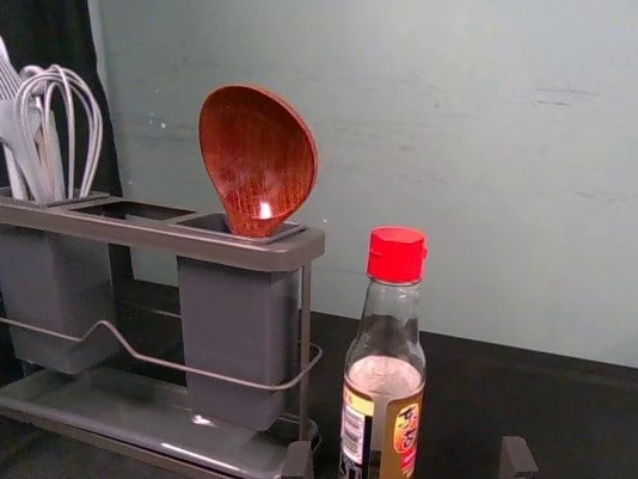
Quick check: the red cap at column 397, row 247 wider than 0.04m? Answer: no
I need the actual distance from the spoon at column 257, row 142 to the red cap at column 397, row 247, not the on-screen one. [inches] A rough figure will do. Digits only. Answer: 3
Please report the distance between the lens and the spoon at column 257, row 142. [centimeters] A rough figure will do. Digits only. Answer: 22
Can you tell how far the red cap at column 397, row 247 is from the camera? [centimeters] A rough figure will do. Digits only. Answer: 22
